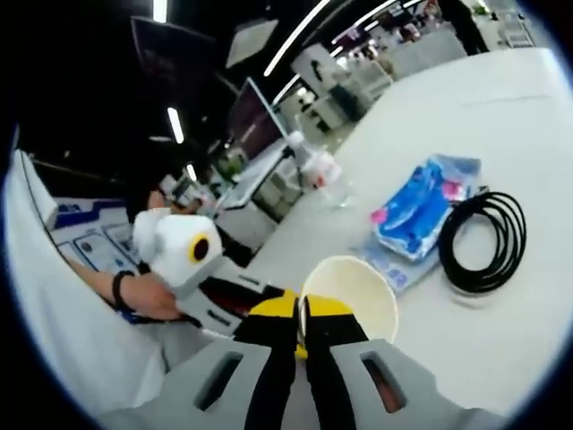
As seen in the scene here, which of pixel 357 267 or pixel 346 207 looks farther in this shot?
pixel 346 207

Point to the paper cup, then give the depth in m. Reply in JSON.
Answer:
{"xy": [358, 287], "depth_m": 0.117}

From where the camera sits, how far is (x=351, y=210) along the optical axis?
0.357 m

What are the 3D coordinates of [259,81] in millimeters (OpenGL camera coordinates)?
(-907, 3254, -3949)

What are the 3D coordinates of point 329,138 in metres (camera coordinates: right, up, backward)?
(0.737, 1.568, -3.877)

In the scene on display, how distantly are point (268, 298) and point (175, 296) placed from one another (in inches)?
3.86

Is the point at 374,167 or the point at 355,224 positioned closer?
the point at 355,224

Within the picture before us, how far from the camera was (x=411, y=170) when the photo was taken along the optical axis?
0.297 meters

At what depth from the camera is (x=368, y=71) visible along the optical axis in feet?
6.669

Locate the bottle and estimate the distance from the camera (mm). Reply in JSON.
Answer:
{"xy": [318, 165], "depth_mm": 333}

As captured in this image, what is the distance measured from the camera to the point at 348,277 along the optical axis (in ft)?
0.395

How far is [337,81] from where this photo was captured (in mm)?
2827

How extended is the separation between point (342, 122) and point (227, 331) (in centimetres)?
417.1

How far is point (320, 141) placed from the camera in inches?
164.76

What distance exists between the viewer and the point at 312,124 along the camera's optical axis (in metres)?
4.054

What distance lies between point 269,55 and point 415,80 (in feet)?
14.010

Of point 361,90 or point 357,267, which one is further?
point 361,90

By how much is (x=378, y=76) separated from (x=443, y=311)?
295.6 centimetres

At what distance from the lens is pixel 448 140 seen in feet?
0.847
